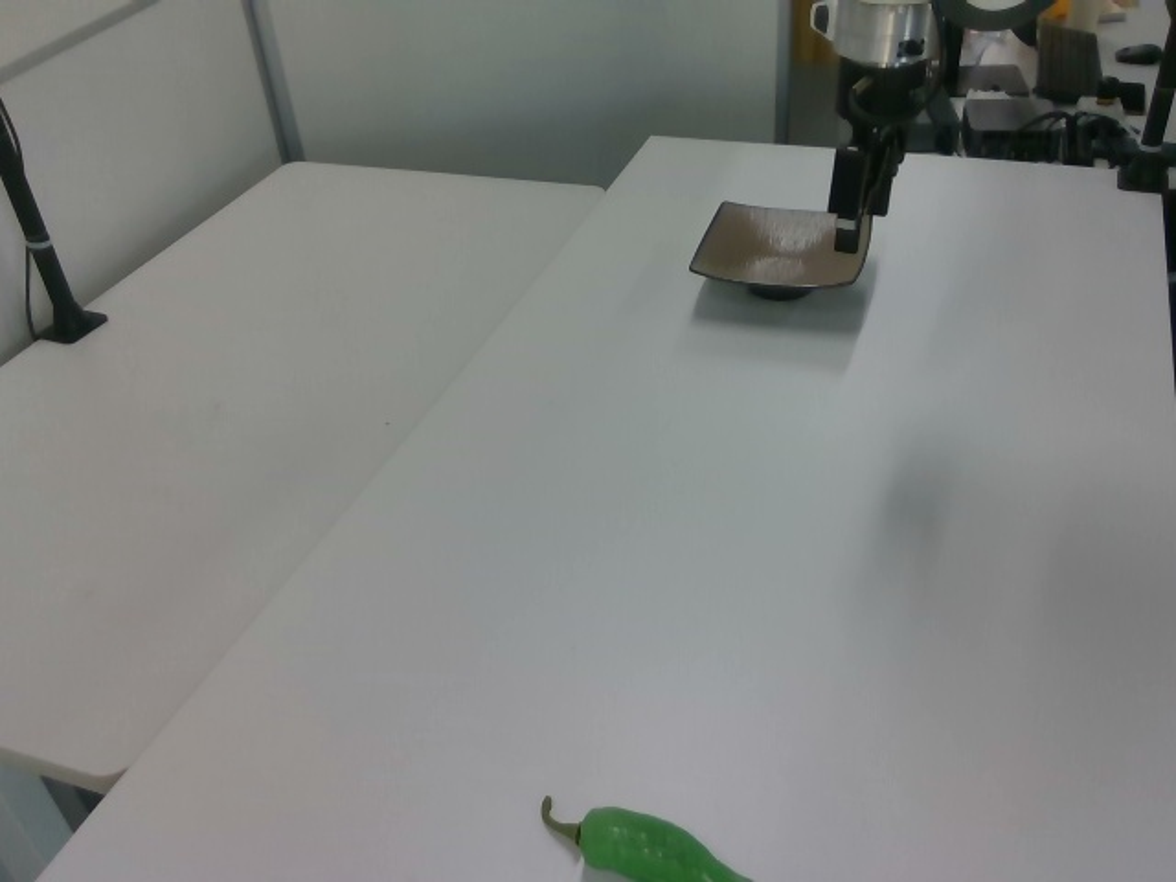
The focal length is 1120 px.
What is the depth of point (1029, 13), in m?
0.81
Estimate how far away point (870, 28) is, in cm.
92.9
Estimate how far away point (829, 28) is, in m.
0.99
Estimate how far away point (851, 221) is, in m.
1.01
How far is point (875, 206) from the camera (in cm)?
110.2
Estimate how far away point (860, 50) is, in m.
0.94
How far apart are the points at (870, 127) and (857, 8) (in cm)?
10.2
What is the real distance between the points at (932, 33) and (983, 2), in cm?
13.2
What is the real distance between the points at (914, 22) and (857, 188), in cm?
14.0
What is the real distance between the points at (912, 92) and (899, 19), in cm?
7.1
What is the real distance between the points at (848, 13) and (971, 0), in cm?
14.5
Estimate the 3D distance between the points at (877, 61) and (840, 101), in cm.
5.7
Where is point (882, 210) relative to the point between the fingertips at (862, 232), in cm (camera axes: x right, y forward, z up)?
2.6, 2.5, 2.6
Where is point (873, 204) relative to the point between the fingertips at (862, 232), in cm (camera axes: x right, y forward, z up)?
1.7, 2.7, 3.2
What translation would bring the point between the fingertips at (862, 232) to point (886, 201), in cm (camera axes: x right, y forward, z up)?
2.8, 1.8, 3.4
